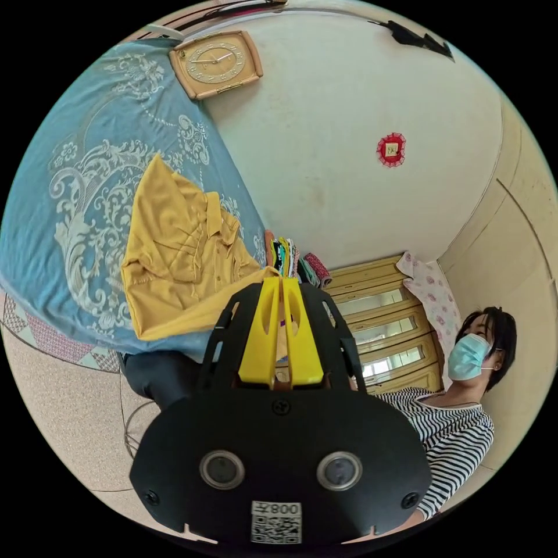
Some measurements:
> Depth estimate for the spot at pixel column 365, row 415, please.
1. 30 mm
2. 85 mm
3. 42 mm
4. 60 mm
3. 42 mm
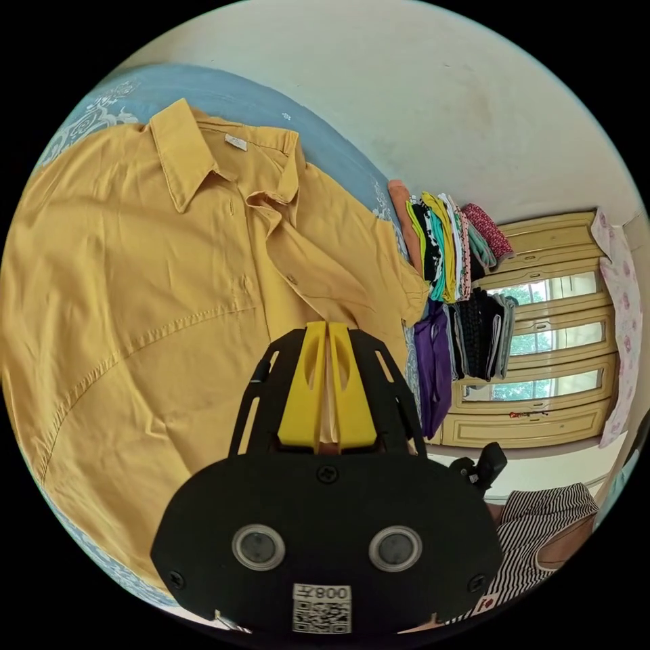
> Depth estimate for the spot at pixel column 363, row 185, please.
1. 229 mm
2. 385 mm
2. 385 mm
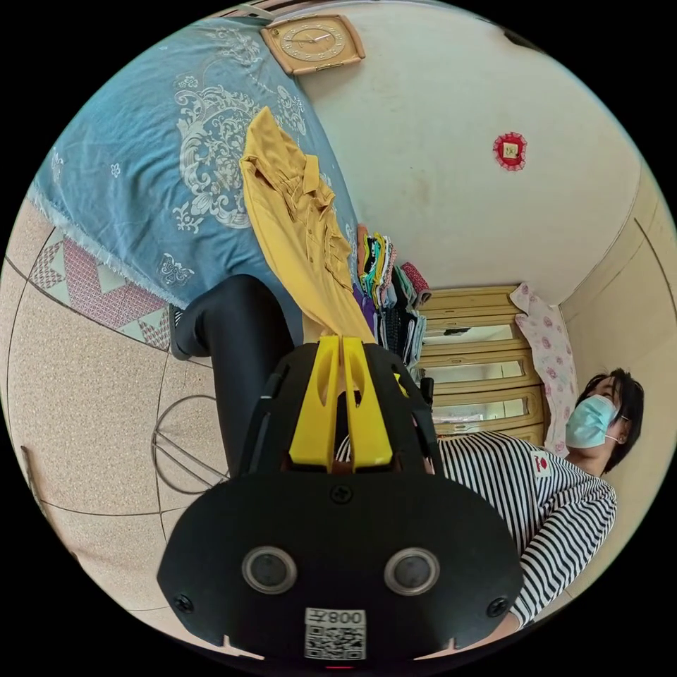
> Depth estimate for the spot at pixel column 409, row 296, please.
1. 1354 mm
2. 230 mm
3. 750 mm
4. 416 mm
1. 1354 mm
